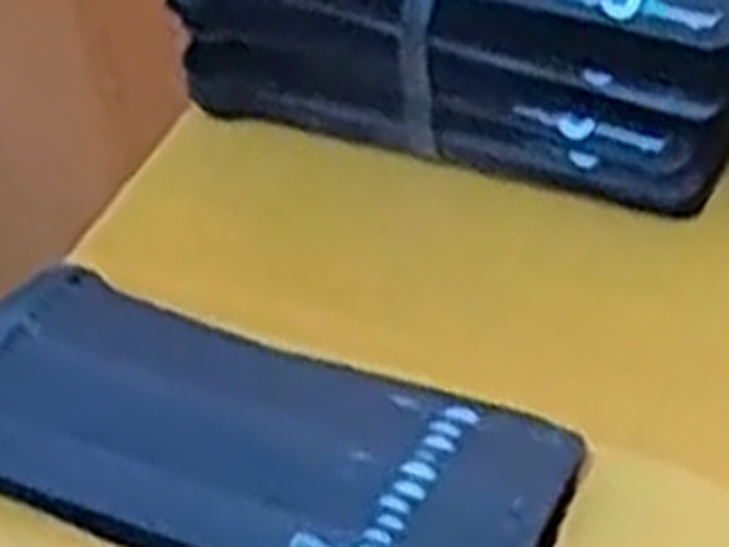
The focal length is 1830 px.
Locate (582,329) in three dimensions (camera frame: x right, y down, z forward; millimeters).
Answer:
(75, 20, 629)

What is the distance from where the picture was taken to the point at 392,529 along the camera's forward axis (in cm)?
53.5

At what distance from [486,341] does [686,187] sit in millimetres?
88

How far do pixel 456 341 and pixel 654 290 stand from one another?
0.232 ft

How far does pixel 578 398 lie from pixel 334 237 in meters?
0.109

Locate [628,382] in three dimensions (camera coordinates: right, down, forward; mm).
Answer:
(89, 37, 616)

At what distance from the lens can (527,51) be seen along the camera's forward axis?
2.052 feet

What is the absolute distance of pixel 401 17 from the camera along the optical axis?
0.627 m

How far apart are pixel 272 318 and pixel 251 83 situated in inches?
4.00

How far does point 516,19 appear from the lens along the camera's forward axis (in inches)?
24.41

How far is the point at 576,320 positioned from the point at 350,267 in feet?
0.273

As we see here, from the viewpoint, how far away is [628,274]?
63.4 cm

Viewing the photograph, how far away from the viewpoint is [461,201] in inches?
26.13

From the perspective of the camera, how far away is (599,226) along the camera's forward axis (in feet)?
2.114

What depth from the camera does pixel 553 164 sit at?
0.646m

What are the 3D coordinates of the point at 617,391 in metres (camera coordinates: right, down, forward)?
(0.086, 0.040, 0.617)

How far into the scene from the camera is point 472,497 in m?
0.542
